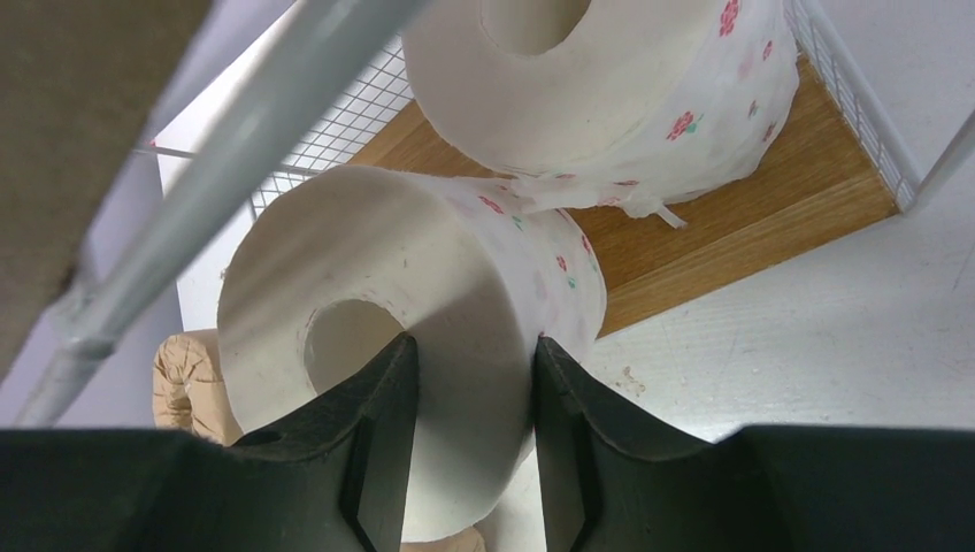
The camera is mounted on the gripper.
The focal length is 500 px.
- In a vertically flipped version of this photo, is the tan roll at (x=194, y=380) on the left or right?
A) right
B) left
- B)
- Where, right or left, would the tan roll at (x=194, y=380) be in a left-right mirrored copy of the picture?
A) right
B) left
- A)
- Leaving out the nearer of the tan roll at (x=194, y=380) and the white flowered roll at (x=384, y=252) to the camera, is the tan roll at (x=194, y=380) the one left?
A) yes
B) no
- A)
